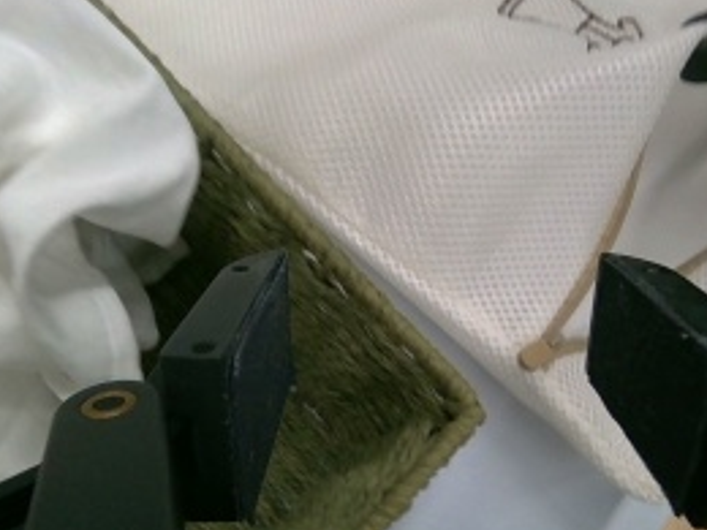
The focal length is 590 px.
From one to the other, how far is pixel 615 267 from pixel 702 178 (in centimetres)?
32.4

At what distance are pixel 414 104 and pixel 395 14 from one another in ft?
0.332

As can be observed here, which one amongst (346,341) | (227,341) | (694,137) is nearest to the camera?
(227,341)

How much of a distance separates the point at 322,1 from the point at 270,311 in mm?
283

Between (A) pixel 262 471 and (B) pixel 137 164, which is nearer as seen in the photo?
(A) pixel 262 471

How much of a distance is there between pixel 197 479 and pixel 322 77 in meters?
0.234

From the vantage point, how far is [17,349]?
0.545ft

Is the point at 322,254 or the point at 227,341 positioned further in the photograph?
the point at 322,254

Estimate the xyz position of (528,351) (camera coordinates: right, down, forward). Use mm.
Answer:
(79, 39, 261)

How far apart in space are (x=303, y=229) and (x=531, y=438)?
177mm

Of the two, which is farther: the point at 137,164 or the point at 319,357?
the point at 319,357

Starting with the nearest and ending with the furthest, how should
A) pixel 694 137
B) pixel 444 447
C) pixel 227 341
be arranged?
pixel 227 341, pixel 444 447, pixel 694 137

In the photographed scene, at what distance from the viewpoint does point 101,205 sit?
15.2 centimetres

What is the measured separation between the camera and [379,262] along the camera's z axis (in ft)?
0.871

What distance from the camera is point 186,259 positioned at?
0.778 ft

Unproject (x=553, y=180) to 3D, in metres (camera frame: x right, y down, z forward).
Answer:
(0.091, -0.038, 0.266)

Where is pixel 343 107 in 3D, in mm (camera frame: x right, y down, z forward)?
(-4, -71, 269)

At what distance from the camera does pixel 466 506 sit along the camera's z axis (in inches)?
10.43

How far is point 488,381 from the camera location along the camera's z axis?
28.7 centimetres

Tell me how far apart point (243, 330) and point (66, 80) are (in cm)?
11.8

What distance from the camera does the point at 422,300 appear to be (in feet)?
0.869

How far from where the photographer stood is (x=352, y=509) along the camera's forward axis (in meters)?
0.162

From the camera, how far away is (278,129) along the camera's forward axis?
0.902 ft
